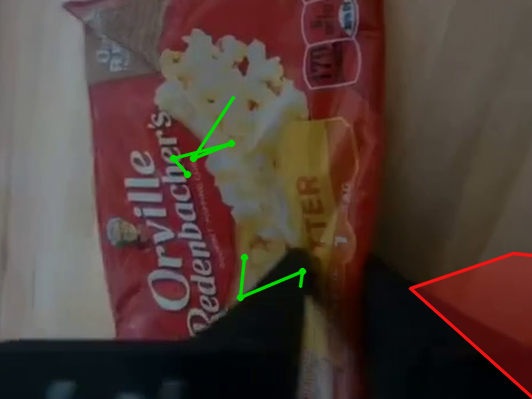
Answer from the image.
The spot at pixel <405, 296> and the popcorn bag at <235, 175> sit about 60 millimetres from each other.
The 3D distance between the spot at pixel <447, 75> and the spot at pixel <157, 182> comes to 90 millimetres.
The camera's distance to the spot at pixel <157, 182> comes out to 126 millimetres.
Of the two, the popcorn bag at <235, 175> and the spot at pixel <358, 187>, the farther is the popcorn bag at <235, 175>.
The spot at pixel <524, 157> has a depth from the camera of 72 millimetres.
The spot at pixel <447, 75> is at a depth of 78 millimetres.
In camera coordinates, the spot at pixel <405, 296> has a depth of 73 millimetres.
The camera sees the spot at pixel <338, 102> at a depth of 95 millimetres.
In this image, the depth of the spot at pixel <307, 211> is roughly 102 millimetres.
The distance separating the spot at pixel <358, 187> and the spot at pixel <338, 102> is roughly 22 millimetres.
